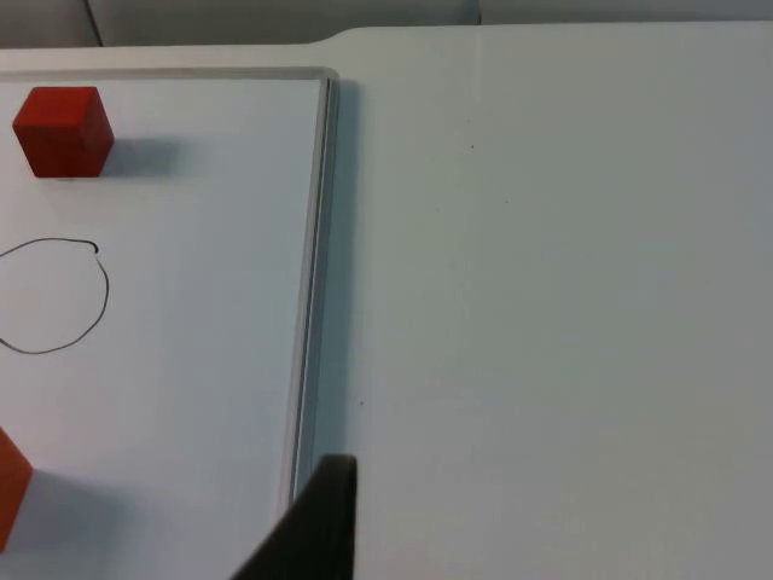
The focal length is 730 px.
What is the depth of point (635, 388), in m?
0.448
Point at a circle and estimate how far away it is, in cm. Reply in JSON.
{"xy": [48, 296], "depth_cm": 49.8}
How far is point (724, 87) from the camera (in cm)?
64.9
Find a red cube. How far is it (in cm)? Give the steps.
Location: (64, 132)
Edges: (62, 88), (64, 177)
Size in pixels = √((64 - 62)² + (177 - 88)²) = 89 px
Physical size ≈ 6.7 cm
Distance from the camera = focal length · physical size / size in pixels = 730 · 6.7 / 89 = 55.0 cm
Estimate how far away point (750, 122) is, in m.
0.616
